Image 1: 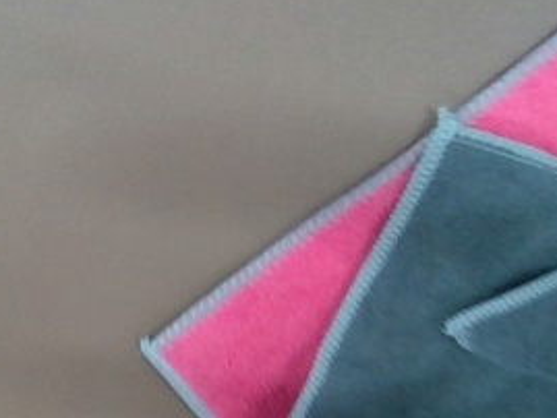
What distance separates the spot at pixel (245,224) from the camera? 31.4 centimeters
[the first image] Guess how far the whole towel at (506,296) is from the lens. 31.6 centimeters
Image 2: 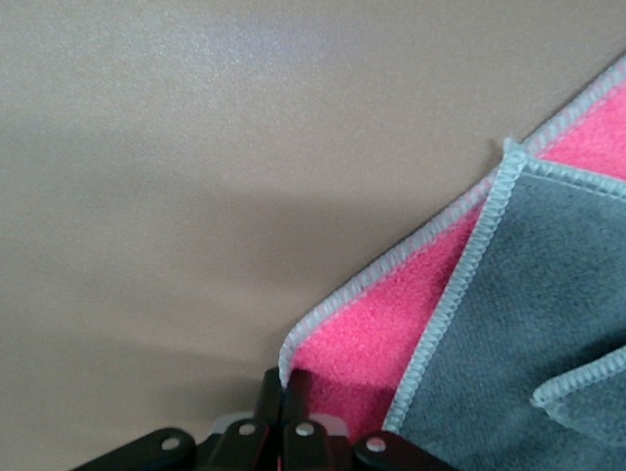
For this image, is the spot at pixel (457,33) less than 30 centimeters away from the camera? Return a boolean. true
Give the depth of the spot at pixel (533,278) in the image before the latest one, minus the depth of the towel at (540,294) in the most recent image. 18.1 centimeters
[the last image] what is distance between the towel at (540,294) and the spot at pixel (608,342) 3.0 centimeters
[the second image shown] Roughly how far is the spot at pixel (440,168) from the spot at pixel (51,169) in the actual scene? 13.1 centimeters
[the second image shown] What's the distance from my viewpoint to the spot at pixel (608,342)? 14.4 centimeters
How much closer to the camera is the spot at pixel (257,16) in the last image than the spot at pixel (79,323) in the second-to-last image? 17.9 centimeters
